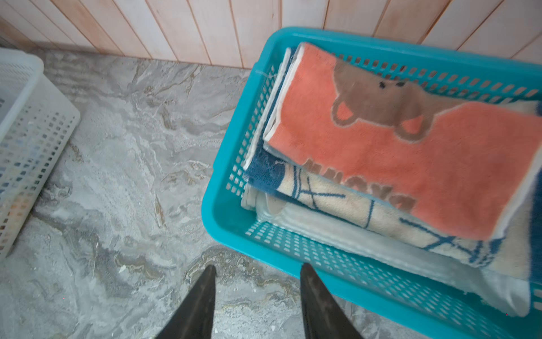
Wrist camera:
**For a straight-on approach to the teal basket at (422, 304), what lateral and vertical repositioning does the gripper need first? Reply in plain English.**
Go 14.9cm to the right and 9.2cm down.

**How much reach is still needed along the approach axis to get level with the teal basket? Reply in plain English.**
Roughly 3.6cm ahead of the tips.

